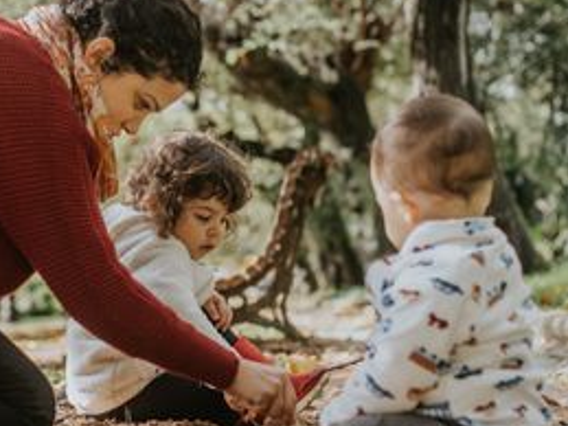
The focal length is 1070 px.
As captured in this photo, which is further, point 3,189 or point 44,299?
point 44,299

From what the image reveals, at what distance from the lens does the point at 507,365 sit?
2671 mm

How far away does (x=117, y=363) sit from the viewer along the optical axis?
3872 millimetres

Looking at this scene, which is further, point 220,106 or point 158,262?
point 220,106

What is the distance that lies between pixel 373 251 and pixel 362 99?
7.34 feet

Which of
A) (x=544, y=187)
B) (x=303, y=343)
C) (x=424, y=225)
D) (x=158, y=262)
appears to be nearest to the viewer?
(x=424, y=225)

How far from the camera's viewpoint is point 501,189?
33.0ft

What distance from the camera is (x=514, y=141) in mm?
17995

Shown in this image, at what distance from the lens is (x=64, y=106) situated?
2.89m

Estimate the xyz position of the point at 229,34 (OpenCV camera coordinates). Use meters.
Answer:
(-0.67, -2.17, 13.01)

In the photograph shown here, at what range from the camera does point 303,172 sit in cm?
855

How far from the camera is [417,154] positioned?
104 inches

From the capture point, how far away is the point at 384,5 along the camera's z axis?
44.8 ft

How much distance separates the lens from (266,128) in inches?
713

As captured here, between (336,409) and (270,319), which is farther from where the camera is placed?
(270,319)

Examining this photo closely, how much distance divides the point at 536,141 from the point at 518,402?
15695mm

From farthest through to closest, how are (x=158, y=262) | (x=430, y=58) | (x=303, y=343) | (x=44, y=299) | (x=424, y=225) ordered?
(x=44, y=299) → (x=430, y=58) → (x=303, y=343) → (x=158, y=262) → (x=424, y=225)

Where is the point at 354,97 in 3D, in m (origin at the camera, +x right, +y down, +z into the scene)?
(0.89, -1.48, 13.91)

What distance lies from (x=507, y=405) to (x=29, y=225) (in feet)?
4.27

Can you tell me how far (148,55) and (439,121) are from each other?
0.92 meters

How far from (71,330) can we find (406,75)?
43.4 ft

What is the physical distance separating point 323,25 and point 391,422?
380 inches

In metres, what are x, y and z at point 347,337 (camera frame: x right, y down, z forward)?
(0.49, 0.97, 8.49)
